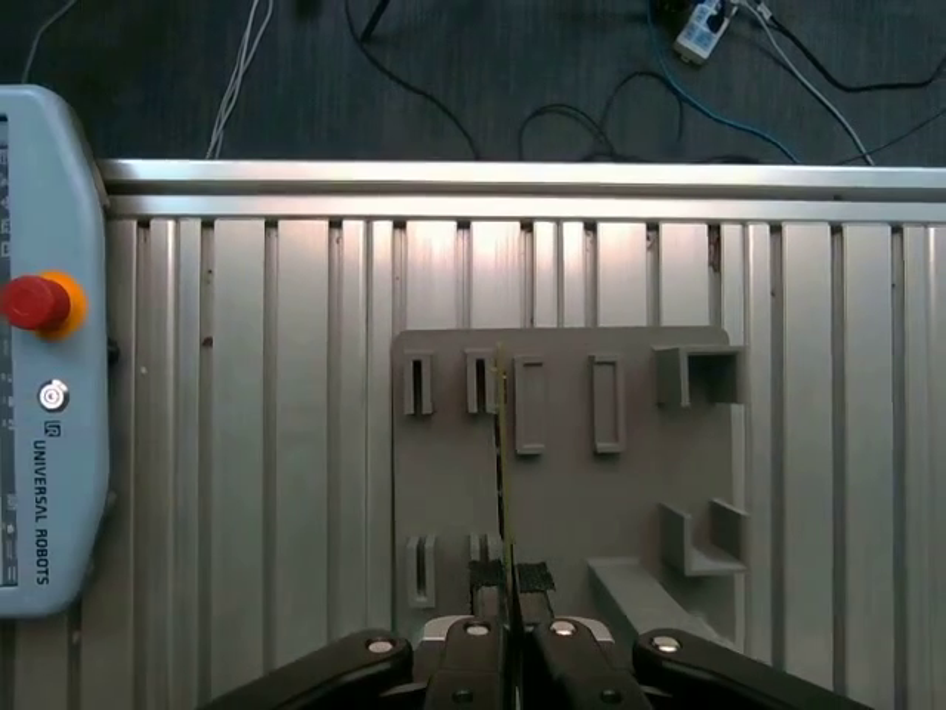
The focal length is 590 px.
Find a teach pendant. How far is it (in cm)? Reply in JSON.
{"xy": [52, 369], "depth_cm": 31.9}
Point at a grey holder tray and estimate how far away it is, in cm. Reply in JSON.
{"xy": [621, 488], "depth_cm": 35.8}
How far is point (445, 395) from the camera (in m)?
0.357
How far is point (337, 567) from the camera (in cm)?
36.0
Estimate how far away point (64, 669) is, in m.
0.352
